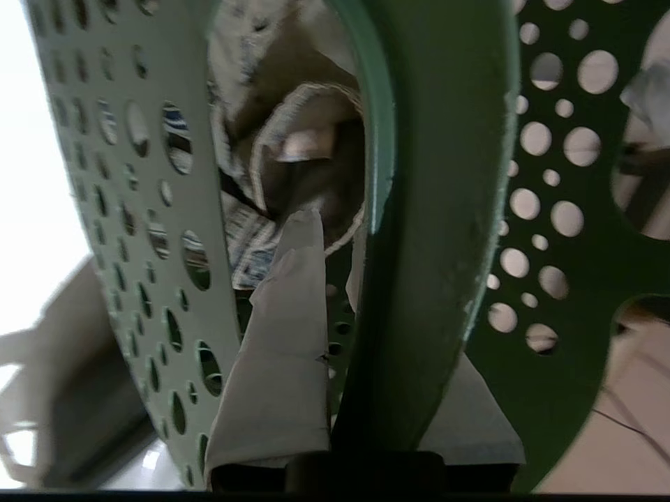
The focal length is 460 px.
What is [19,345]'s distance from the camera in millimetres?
501

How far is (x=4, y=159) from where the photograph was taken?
41.1 cm

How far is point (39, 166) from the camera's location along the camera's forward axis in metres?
0.427

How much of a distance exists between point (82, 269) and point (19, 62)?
223 mm

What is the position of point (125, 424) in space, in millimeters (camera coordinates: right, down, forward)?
(-167, 138, 343)

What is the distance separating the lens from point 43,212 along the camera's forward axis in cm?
45.2

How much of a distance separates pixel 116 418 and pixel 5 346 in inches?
10.02

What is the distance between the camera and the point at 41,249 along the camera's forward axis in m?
0.470

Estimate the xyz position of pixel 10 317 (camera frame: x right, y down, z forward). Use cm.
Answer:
(-37.2, 7.6, 48.3)

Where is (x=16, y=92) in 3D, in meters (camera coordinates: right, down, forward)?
(-0.293, -0.146, 0.390)

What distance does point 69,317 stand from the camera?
0.516 m

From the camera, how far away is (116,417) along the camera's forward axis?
13.81 inches

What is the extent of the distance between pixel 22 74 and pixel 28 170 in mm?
92

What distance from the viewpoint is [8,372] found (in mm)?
505

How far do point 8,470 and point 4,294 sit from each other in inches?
10.39

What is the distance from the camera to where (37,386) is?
53.1 centimetres
